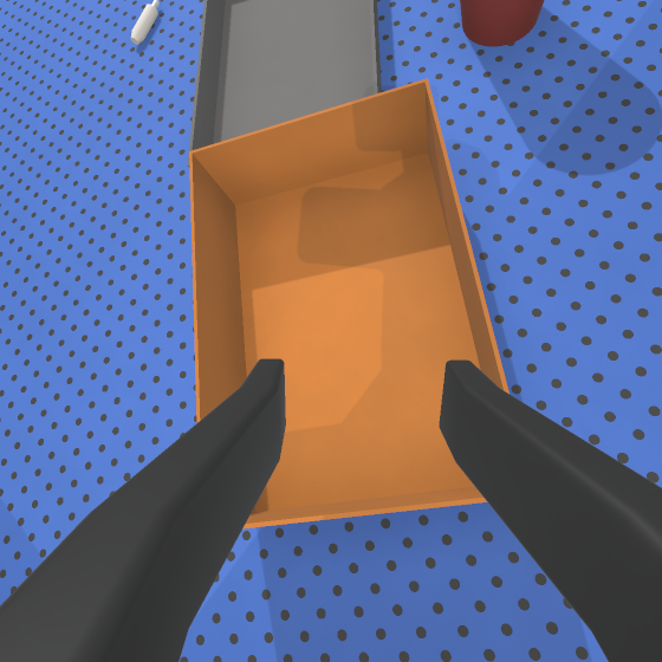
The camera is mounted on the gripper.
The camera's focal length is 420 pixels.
- Need to know if the plug at x=144, y=23 is further from the camera than the bin at x=342, y=300. Return a boolean.
= True
- The tray at x=280, y=63 farther than point x=378, y=525 by? I need it in cm.
= 11.4
- Check whether the distance from the camera to point x=119, y=280 exceeds 49 cm. Return a boolean.
= False
- How far from the camera would you say point x=317, y=257 is? I need it in cm.
= 29.9
- Guess how far point x=251, y=231 is from the lens. I need it in cm.
= 31.9
